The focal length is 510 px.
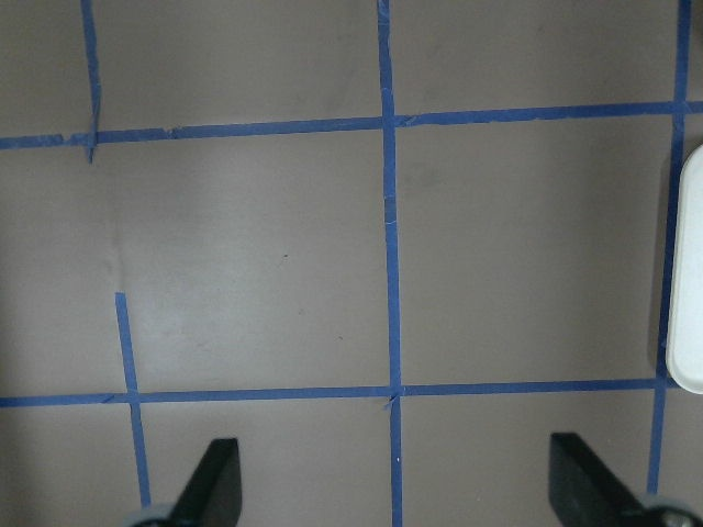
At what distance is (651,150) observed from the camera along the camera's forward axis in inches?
16.68

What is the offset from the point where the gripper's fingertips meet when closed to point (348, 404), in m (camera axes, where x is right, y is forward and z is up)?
(-0.016, 0.315, -0.074)

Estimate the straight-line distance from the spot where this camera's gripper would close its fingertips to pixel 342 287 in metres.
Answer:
0.30

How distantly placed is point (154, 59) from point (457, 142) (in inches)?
10.30

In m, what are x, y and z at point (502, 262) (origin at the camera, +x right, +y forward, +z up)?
(0.130, 0.445, 0.001)

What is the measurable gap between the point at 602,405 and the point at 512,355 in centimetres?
9.7

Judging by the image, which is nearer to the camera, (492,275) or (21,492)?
(492,275)

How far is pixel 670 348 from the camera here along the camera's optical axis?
1.472 feet

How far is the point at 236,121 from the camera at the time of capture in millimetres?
432

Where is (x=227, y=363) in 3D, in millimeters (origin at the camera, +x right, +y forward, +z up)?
(-116, 472, -93)

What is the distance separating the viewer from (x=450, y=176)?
434 millimetres

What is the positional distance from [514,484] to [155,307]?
37.3cm

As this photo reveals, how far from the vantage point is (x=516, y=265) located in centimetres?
44.5

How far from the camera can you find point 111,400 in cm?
48.3

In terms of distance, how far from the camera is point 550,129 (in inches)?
16.68

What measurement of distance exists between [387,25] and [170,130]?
20.0 centimetres

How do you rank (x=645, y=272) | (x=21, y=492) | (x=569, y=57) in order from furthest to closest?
(x=21, y=492)
(x=645, y=272)
(x=569, y=57)

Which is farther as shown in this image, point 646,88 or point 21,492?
point 21,492

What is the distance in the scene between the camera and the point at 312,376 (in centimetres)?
47.1

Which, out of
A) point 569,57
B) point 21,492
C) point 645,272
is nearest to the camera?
point 569,57

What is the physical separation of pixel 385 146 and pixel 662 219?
244 mm

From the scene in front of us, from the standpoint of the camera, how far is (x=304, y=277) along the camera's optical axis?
0.45 m

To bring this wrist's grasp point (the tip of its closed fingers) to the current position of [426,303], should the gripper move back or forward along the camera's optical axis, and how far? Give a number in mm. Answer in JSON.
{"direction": "forward", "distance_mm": 294}

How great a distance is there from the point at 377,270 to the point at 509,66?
20.1 centimetres

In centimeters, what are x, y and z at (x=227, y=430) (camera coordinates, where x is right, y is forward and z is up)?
(-11.9, 48.4, -15.9)

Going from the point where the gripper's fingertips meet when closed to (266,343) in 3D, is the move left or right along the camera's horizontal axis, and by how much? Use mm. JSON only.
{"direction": "left", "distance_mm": 92}

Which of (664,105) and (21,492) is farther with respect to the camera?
(21,492)
